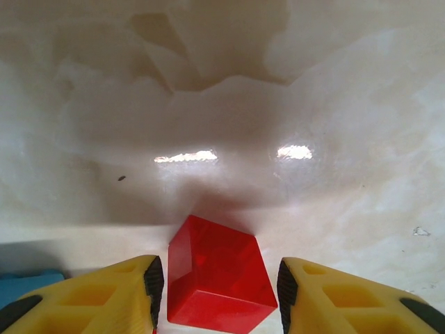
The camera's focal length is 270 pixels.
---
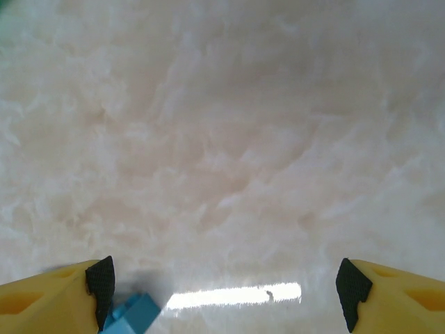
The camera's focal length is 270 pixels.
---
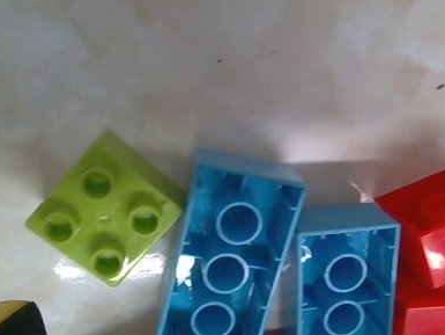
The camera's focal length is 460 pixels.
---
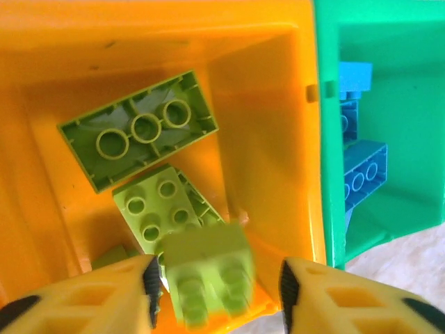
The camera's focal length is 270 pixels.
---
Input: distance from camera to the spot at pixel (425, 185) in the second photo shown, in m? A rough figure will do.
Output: 0.16 m
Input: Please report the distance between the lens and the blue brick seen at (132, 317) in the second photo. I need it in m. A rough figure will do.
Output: 0.19 m
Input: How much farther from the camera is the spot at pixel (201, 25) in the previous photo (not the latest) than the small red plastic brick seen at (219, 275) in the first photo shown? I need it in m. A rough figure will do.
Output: 0.05 m
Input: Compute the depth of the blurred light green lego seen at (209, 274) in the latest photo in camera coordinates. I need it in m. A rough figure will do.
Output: 0.10 m
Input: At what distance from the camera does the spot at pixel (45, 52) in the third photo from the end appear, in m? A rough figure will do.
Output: 0.21 m
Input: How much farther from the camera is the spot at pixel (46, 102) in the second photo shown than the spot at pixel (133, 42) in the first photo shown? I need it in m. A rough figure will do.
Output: 0.15 m
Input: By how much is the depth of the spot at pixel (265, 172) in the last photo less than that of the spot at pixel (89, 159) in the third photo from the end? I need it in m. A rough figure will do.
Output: 0.08 m
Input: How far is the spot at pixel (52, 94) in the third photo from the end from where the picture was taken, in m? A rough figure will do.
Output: 0.21 m
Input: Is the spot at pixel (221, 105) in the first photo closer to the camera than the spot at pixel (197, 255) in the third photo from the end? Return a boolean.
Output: true
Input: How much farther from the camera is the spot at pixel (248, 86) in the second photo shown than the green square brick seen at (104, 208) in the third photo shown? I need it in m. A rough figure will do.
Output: 0.05 m
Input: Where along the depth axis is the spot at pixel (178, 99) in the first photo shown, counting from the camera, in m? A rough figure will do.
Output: 0.08 m
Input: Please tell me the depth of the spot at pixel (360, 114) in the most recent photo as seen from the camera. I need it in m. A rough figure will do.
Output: 0.21 m
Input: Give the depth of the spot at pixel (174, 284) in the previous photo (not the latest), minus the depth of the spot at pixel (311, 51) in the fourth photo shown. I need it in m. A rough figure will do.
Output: 0.03 m
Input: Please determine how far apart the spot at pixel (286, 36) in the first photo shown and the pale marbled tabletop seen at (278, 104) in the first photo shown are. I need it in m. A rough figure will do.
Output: 0.02 m
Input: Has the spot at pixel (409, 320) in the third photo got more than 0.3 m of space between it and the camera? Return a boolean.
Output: false
